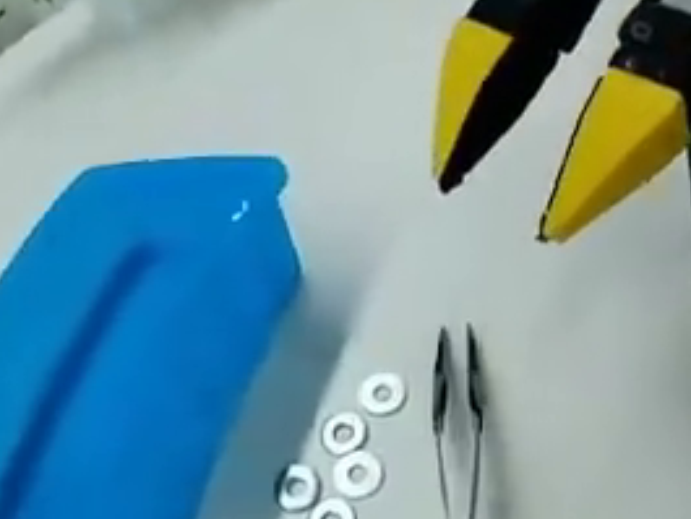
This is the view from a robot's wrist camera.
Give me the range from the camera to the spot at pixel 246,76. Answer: Roughly 401 mm
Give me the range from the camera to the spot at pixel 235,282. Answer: Roughly 185 mm
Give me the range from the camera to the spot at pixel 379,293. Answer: Roughly 217 mm
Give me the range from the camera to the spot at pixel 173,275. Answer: Roughly 251 mm
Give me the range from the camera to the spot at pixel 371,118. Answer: Roughly 312 mm
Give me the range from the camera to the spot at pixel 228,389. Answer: Roughly 186 mm
